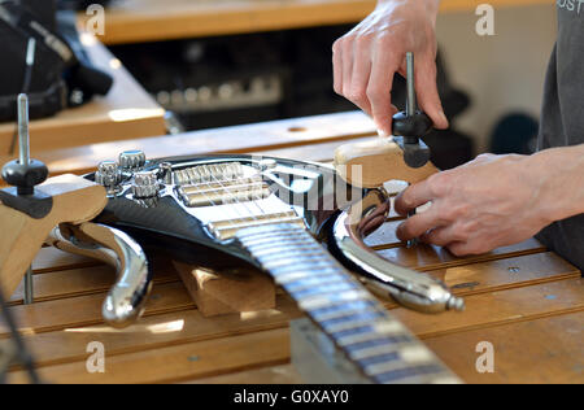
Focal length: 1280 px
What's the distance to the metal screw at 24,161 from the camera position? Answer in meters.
1.208
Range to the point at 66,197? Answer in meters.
1.230
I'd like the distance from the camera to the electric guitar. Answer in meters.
1.165
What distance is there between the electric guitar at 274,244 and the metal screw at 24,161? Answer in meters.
0.252
